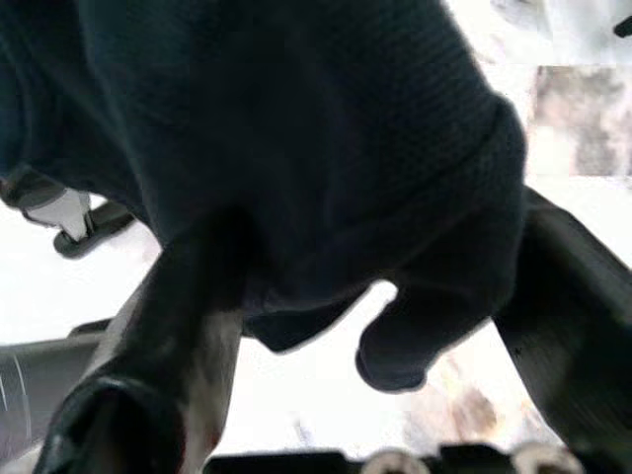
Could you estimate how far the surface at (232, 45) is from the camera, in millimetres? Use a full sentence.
In this image, the depth of the surface at (232, 45) is roughly 62 millimetres.

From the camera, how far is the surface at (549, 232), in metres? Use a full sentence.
The surface at (549, 232) has a depth from the camera of 0.066 metres.

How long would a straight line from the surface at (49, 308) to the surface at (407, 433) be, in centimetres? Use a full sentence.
distance from the surface at (49, 308) to the surface at (407, 433) is roughly 72.1 centimetres

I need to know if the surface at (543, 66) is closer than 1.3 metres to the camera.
yes

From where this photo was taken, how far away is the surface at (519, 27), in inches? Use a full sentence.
The depth of the surface at (519, 27) is 39.3 inches.

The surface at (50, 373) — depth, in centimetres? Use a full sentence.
Along the camera's viewing axis, the surface at (50, 373) is 30.7 centimetres out.

